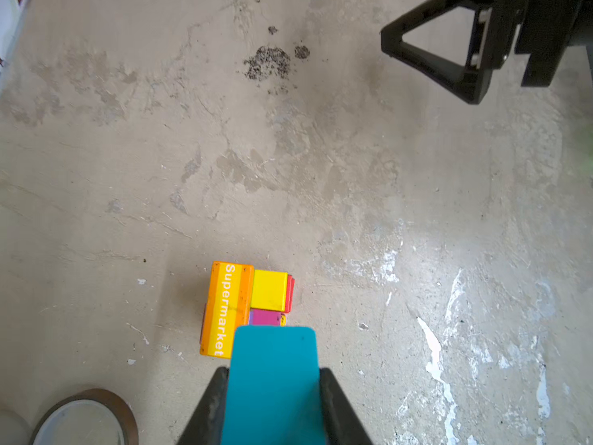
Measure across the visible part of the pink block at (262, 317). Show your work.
Real size: about 2.6 cm
Edges: (249, 317), (283, 317)
Apparent size = 283 - 249 = 34 px
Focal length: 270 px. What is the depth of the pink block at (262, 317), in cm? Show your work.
Depth = focal length * real size / apparent size = 270 * 2.6 / 34 = 20.6 cm
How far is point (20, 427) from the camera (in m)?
0.248
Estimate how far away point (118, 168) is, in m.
0.307
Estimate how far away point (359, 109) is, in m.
0.308
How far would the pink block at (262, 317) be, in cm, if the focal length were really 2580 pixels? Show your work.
Depth = focal length * real size / apparent size = 2580 * 2.6 / 34 = 197.3 cm
